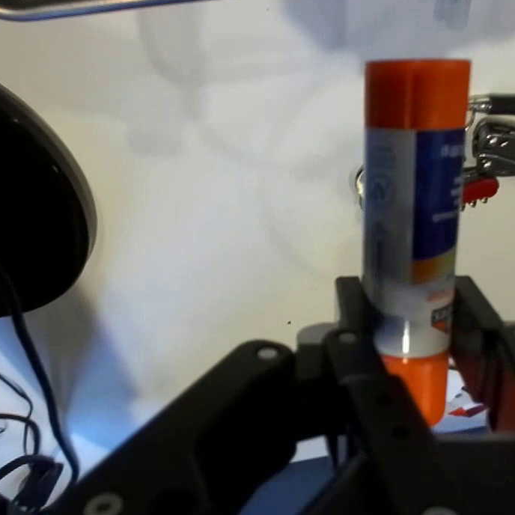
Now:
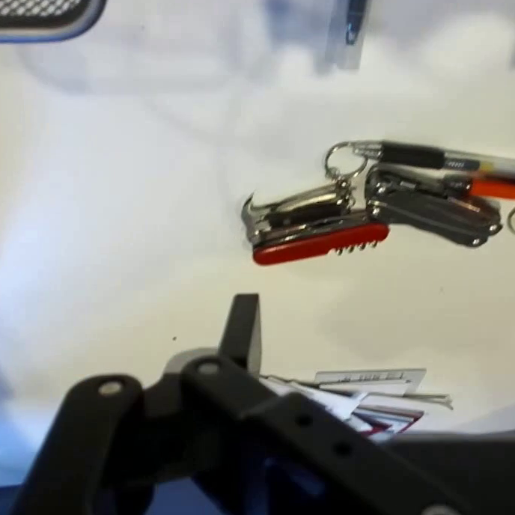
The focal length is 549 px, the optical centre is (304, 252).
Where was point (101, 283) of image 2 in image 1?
[222, 271]
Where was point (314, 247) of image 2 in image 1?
hidden
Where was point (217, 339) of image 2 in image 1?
[333, 316]
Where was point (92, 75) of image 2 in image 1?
[220, 62]
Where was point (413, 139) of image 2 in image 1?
out of view
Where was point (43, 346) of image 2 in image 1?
[168, 341]
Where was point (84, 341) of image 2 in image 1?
[206, 333]
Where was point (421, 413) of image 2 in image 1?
out of view
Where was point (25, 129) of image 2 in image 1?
[159, 123]
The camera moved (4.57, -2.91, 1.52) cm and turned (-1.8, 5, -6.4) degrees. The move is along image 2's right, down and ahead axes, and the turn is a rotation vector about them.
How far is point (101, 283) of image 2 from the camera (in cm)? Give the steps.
Match in image 1: (222, 271)
Lens distortion: small
Corrected for the turn = (222, 271) rotated by (1.8, -5, 6.4) degrees = (172, 242)
Shift in x = 172 - 101 = 71 px
Pixels from centre = 172 - 304 = -132 px
Depth = (focal length * move right - pixels from centre * move ahead) / shift = (549 * 4.57 - (-132) * 1.52) / 71 = (2508.93 - (-200.64)) / 71 = 2709.57 / 71 = 38.2 cm
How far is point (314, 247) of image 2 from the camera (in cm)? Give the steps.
Match in image 1: hidden, so can't triangulate
Depth ~ 35.0 cm
